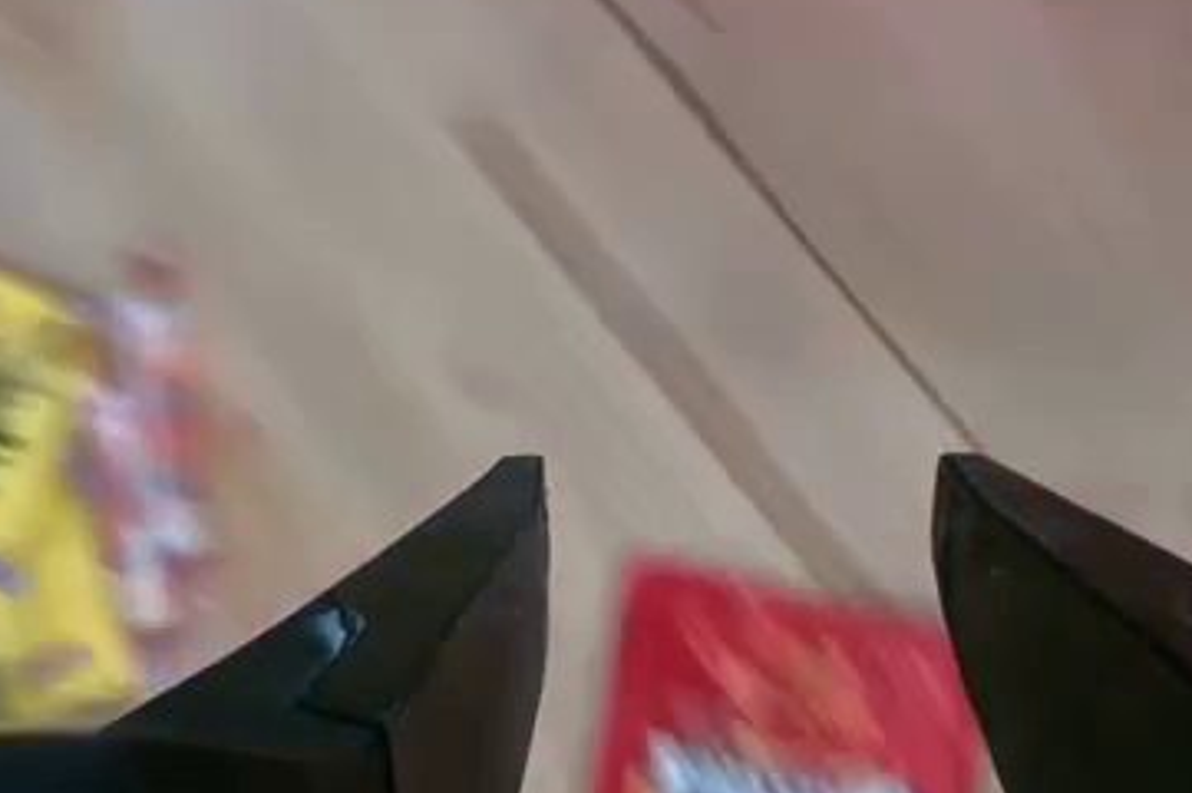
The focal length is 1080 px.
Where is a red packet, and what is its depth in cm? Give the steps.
Location: (794, 731)
Edge pixels: (604, 693), (979, 786)
Span in the image = √((979 − 604)² + (786 − 693)²) = 386 px
True span ≈ 8.4 cm
Depth = focal length × true span / span in the image = 1080 × 8.4 / 386 = 23.5 cm
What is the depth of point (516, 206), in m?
0.235
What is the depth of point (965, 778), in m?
0.223
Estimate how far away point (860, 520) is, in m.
0.225
